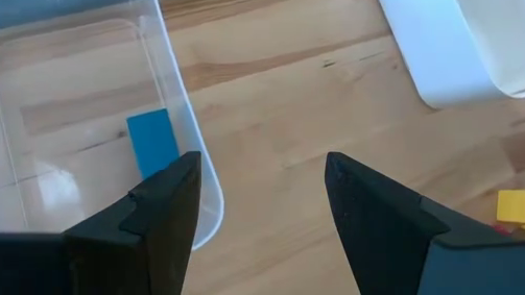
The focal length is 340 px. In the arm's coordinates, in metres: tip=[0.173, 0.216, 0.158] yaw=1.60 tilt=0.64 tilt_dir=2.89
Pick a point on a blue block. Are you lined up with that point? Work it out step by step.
Blue block: pixel (150, 129)
Going straight down, the gripper lands at: (222, 184)
Gap right in the image: about -0.047 m
Gap up in the image: about 0.040 m
Image right, in the arm's axes = (cos(yaw), sin(yaw)) = (cos(1.60), sin(1.60)) = (-0.029, 1.000)
Image up, in the arm's axes = (-sin(yaw), cos(yaw)) = (-1.000, -0.029)
Move = gap right * image right + gap up * image up = -0.047 * (-0.029, 1.000) + 0.040 * (-1.000, -0.029) = (-0.039, -0.048) m
New position = tip + move = (0.173, 0.216) + (-0.039, -0.048) = (0.134, 0.168) m
Distance to move = sqrt((-0.039)^2 + (-0.048)^2) = 0.062 m
Lined up (within 0.02 m)? 0.062 >= 0.02, so no
